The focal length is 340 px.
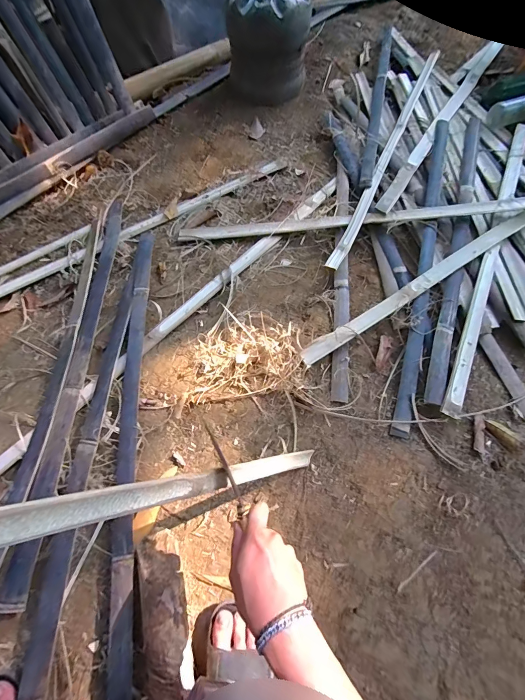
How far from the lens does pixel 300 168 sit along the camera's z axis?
3.137 feet

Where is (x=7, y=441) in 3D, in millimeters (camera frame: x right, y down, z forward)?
(-477, 171, 635)

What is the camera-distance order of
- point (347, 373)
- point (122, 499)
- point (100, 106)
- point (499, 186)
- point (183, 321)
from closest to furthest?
1. point (122, 499)
2. point (347, 373)
3. point (183, 321)
4. point (499, 186)
5. point (100, 106)

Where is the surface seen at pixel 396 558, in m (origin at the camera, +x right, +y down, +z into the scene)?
(0.220, 0.341, 0.556)

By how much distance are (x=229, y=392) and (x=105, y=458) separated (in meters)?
0.253

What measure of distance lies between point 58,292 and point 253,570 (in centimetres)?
76.5

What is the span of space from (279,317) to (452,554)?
52.8 cm

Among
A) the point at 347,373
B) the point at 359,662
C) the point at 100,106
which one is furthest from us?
the point at 100,106

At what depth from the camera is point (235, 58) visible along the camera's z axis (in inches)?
40.78

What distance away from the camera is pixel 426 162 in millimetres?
901

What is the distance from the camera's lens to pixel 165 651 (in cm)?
46.1

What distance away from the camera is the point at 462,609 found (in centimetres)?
53.0

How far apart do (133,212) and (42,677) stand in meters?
0.938

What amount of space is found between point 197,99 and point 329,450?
116.7 centimetres

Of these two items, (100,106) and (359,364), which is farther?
(100,106)

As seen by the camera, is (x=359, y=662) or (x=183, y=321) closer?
(x=359, y=662)

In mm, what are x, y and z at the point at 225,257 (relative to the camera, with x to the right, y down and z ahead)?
(-91, -223, 822)

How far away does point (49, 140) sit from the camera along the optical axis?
0.990m

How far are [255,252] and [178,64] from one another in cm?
84.1

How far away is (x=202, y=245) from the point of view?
0.848m

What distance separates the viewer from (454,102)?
999 mm

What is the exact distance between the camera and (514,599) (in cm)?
53.5

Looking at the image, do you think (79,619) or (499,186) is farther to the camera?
(499,186)
